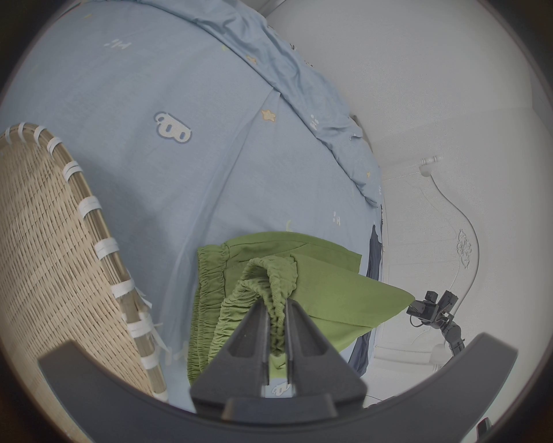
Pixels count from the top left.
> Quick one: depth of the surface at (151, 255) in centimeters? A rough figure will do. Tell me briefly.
The camera is 11 cm from the surface at (151, 255).
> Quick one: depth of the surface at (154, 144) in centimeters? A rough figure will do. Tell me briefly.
The camera is 12 cm from the surface at (154, 144).
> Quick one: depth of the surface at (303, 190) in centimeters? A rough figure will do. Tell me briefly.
The camera is 30 cm from the surface at (303, 190).
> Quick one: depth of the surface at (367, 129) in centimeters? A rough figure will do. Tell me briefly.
The camera is 123 cm from the surface at (367, 129).
